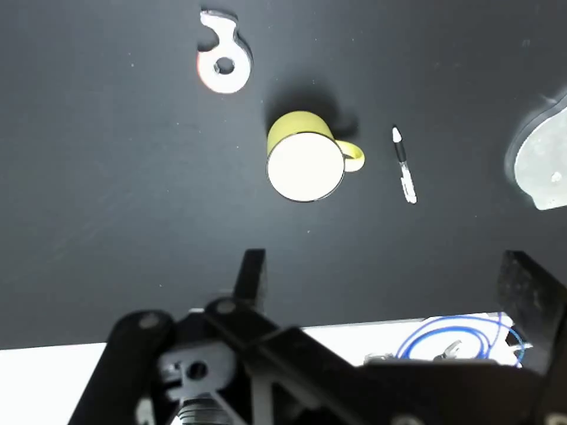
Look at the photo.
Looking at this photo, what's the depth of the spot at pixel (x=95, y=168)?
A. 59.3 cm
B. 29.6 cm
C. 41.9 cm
A
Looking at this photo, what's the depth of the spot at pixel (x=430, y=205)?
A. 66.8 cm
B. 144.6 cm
A
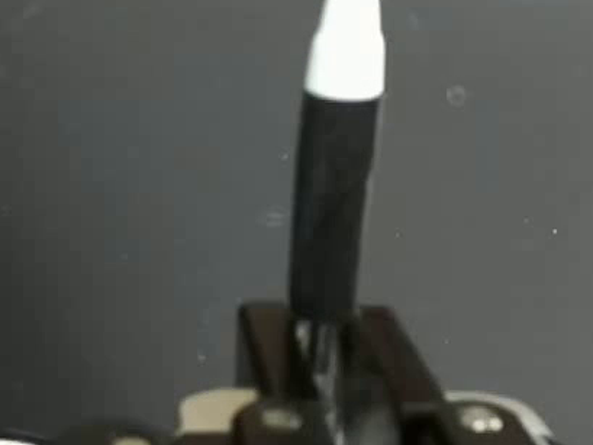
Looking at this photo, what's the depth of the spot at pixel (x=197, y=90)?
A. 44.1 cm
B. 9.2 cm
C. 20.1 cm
A
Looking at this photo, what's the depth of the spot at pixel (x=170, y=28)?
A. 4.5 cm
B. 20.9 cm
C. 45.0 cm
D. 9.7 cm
C
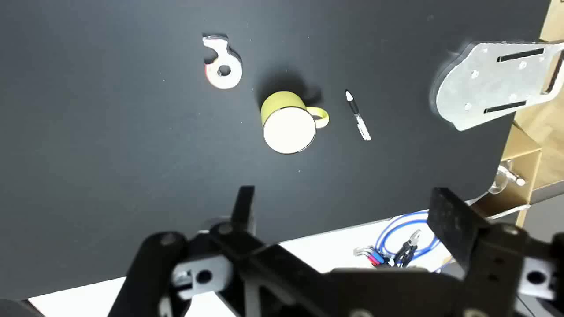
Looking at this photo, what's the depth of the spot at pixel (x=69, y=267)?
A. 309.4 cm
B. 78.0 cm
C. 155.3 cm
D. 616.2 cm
B
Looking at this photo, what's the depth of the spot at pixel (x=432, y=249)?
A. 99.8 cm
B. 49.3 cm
A
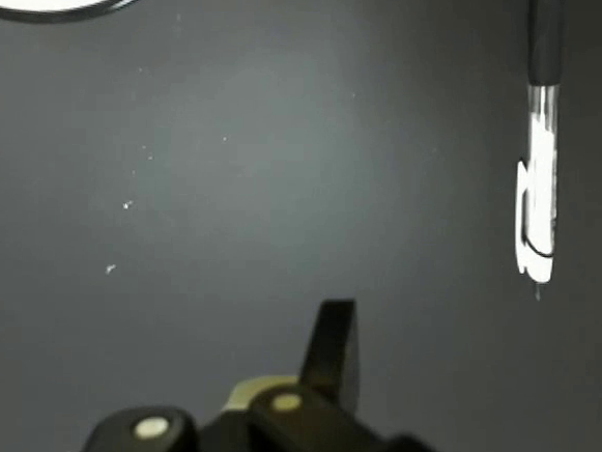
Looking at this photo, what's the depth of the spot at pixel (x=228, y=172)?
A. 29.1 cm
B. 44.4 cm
A
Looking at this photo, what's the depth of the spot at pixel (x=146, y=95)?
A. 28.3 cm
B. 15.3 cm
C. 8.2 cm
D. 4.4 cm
A
